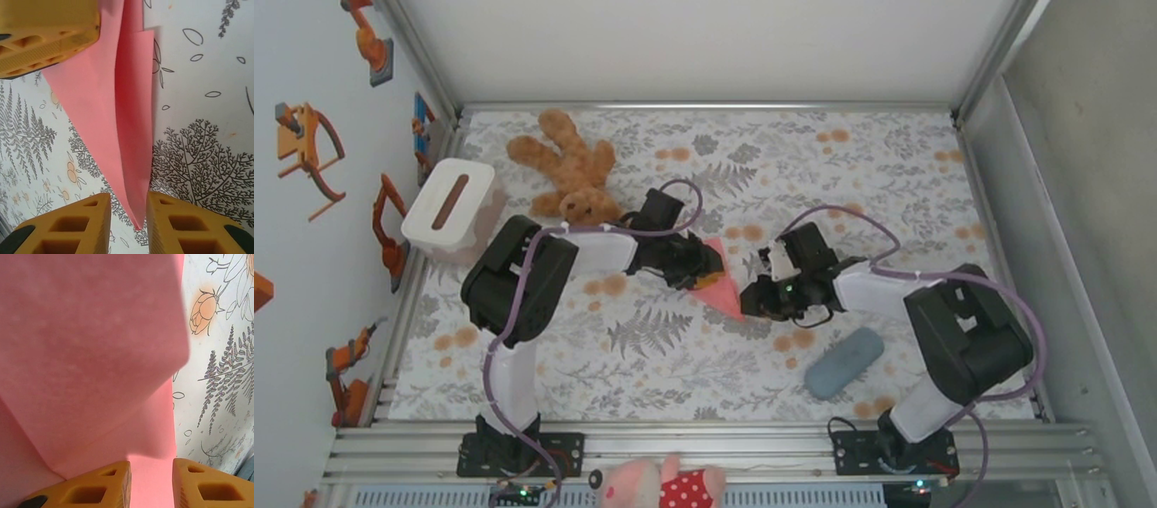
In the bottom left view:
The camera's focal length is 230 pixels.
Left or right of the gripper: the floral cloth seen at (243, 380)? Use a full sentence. Relative to the gripper, the floral cloth seen at (243, 380) is on the right.
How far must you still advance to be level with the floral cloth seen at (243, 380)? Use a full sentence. The forward distance from the fingertips along the approach axis to the floral cloth seen at (243, 380) is 0.087 m.
